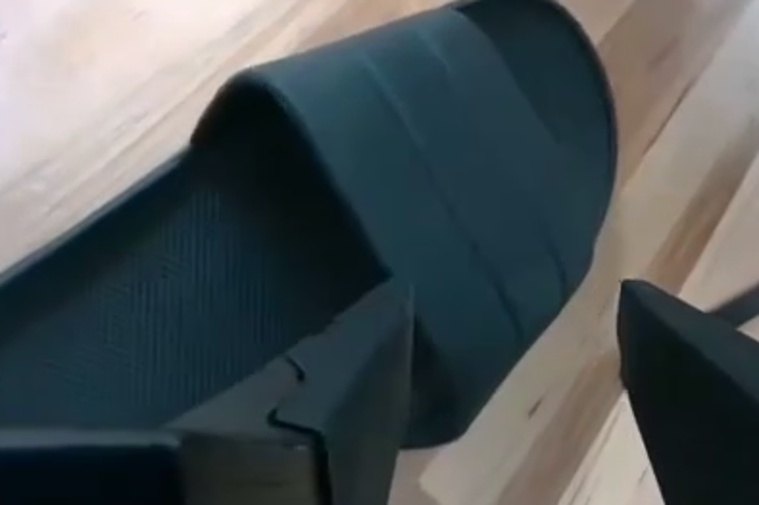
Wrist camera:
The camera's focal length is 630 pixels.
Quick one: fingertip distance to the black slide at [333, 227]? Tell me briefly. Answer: Something like 4.7 cm.
